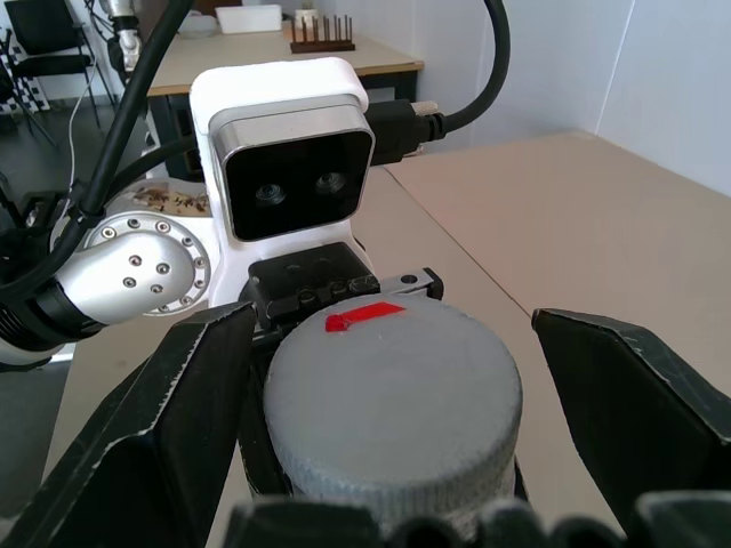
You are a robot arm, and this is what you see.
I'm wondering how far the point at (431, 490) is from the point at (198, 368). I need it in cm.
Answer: 3.9
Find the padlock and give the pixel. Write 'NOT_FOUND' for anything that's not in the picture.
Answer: NOT_FOUND
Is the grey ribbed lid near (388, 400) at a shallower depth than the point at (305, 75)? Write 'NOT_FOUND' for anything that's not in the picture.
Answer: Yes
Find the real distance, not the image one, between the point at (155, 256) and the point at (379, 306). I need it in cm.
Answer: 13.7
